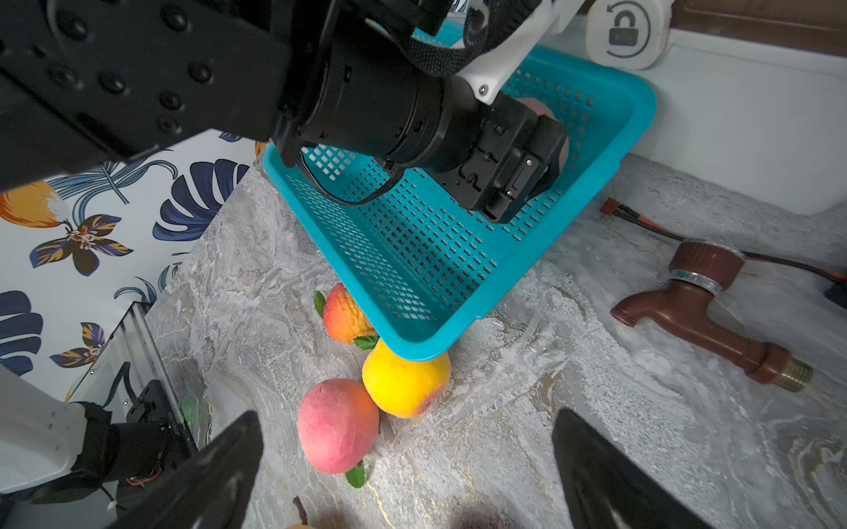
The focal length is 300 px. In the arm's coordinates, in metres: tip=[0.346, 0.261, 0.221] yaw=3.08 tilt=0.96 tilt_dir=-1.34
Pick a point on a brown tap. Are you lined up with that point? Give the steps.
Brown tap: pixel (702, 311)
Spot straight below the gripper: (498, 415)
Error right in the picture ≈ 0.160 m
Error up in the picture ≈ 0.068 m
Picture right, in the arm's axes = (cos(yaw), sin(yaw)) = (cos(3.08), sin(3.08)) = (-0.998, 0.062)
Picture up, in the arm's axes = (-sin(yaw), cos(yaw)) = (-0.062, -0.998)
Move = error right × picture right + error up × picture up = 0.160 × (-0.998, 0.062) + 0.068 × (-0.062, -0.998) = (-0.164, -0.058) m
Target = tip + move = (0.346, 0.261) + (-0.164, -0.058) = (0.182, 0.203) m
Length of the move = √((-0.164)² + (-0.058)²) = 0.174 m
Lined up (within 0.02 m)? 0.174 ≥ 0.02, so no
